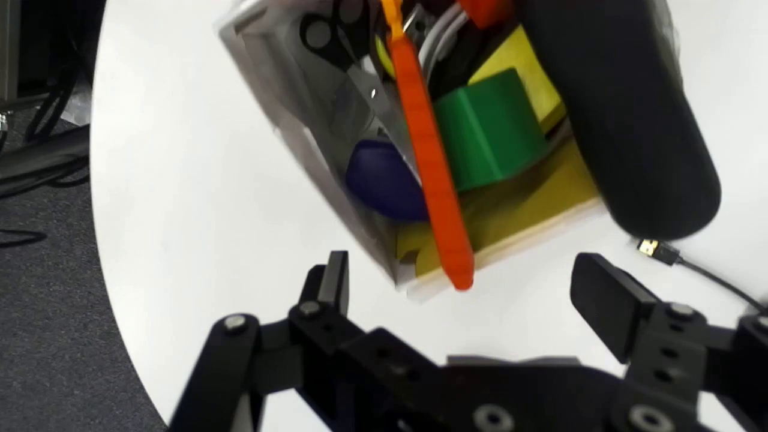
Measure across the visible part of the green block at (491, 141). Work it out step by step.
Actual size ≈ 4.9 cm
Edges: (469, 85), (506, 178)
Size in pixels = √((506 − 469)² + (178 − 85)²) = 100 px
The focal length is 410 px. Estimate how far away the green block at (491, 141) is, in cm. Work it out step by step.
Depth = focal length × actual size ÷ size in pixels = 410 × 4.9 ÷ 100 = 20.1 cm
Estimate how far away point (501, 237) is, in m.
0.239
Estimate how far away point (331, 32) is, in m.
0.267
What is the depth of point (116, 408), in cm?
156.9
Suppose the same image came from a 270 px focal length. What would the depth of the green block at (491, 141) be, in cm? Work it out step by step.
Depth = focal length × actual size ÷ size in pixels = 270 × 4.9 ÷ 100 = 13.2 cm
